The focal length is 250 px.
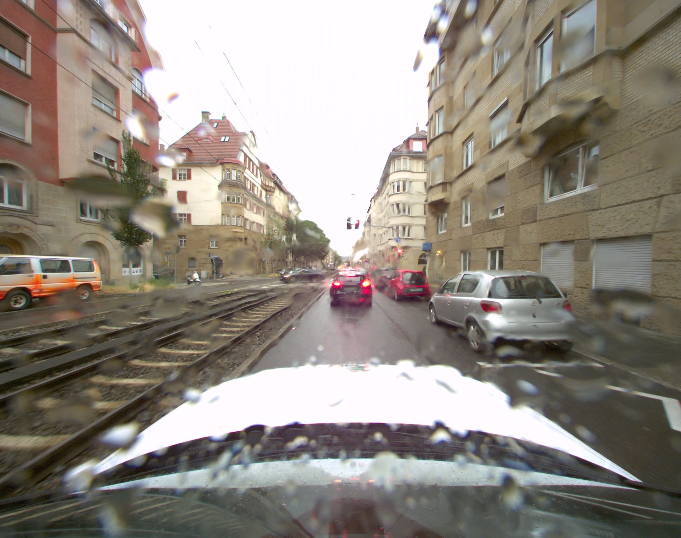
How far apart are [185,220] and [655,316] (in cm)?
4442

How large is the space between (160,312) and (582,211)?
557 inches

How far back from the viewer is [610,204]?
656cm

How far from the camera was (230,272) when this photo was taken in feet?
126

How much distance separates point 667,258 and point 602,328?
1893mm

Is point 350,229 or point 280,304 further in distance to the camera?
point 350,229

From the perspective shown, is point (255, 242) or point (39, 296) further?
point (255, 242)

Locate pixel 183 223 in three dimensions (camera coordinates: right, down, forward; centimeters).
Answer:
(-2407, -646, 3793)

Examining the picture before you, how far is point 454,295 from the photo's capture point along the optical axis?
5580 mm

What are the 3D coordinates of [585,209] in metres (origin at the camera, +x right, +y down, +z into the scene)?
(6.83, -1.63, 7.24)

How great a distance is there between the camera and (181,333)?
5973mm

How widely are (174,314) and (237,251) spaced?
30.4m

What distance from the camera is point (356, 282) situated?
10.4 m

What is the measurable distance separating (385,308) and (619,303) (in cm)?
642

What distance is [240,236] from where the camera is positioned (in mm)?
37725

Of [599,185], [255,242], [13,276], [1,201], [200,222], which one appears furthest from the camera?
[255,242]

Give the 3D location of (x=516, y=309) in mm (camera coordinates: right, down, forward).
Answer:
(2912, 694, 4321)

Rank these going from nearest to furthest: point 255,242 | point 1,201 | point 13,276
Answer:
point 13,276 → point 1,201 → point 255,242

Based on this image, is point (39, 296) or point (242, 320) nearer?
point (242, 320)

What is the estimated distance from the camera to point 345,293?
34.0ft

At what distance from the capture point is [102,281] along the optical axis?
1204 centimetres

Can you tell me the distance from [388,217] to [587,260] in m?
37.9

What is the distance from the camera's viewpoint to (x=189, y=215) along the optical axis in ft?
122
